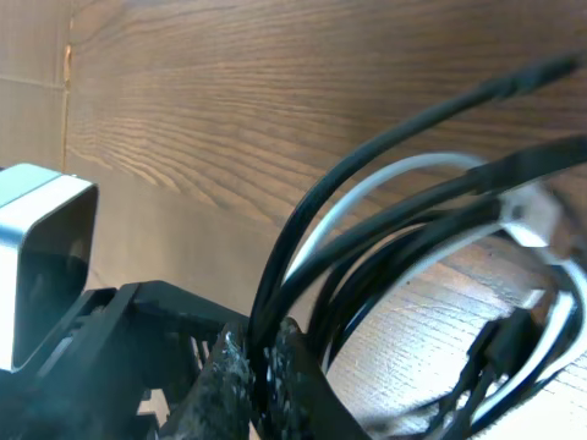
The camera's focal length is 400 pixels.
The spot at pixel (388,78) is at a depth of 25 cm.
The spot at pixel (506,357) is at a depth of 20 cm.
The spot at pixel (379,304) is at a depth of 26 cm.
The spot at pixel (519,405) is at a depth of 21 cm.
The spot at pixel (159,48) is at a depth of 48 cm.
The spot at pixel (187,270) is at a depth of 44 cm.
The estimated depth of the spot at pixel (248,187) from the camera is 36 cm.
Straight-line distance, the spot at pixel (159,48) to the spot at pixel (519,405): 49 cm.
